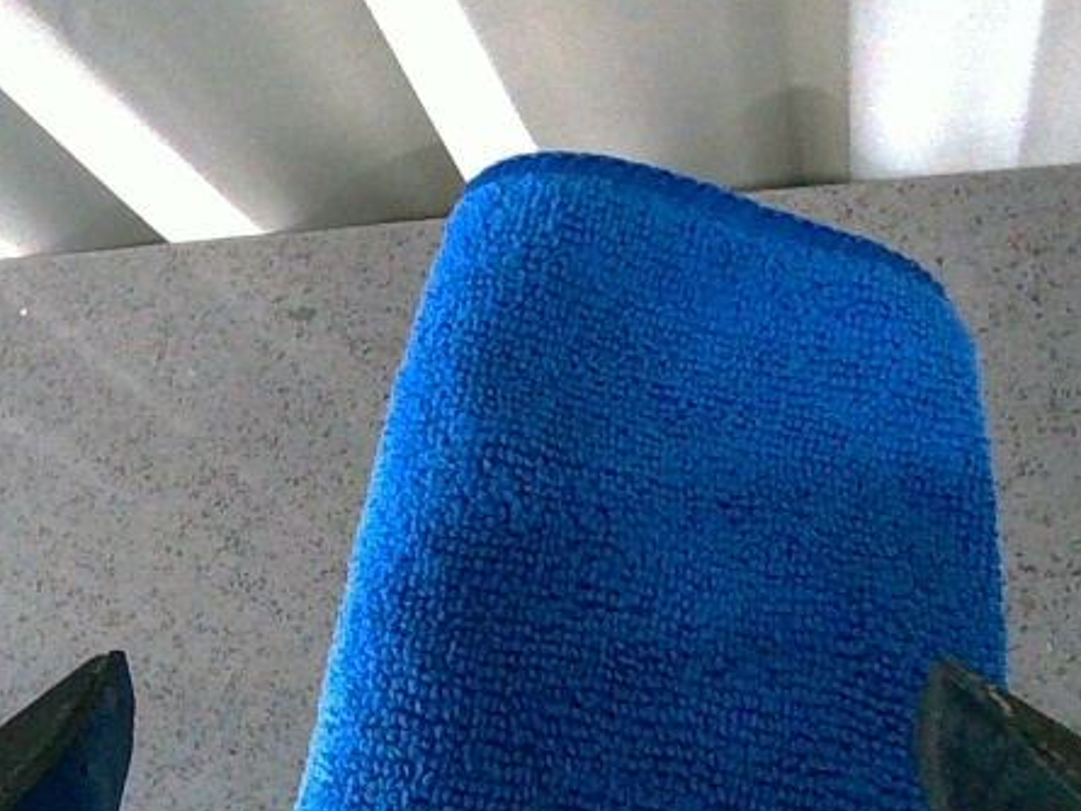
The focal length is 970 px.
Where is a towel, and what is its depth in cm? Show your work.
Position in the image: (676, 542)
Edge pixels: (343, 607), (999, 607)
Size in pixels = 999 − 343 = 656 px
Physical size ≈ 9.1 cm
Distance from the camera = focal length × physical size ÷ size in pixels = 970 × 9.1 ÷ 656 = 13.5 cm
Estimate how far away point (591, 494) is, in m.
0.132
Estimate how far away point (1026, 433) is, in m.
0.261
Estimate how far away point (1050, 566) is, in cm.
24.6
